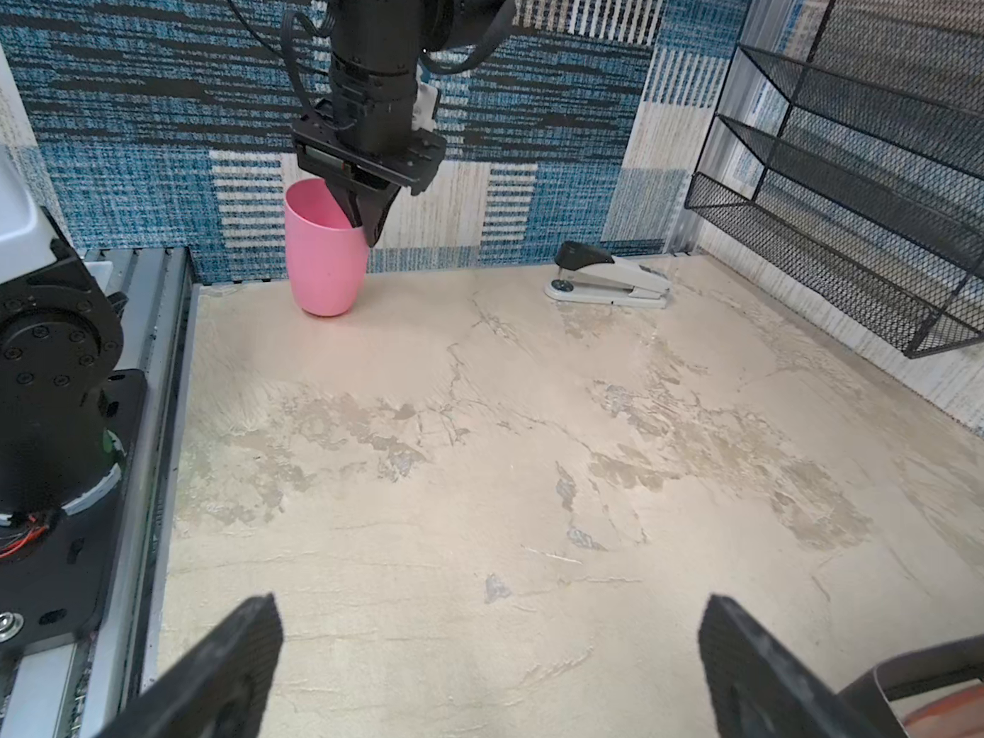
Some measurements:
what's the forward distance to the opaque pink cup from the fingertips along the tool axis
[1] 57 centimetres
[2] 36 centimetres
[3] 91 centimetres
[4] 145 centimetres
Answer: 2
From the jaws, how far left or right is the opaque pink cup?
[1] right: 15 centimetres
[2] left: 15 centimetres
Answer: 2
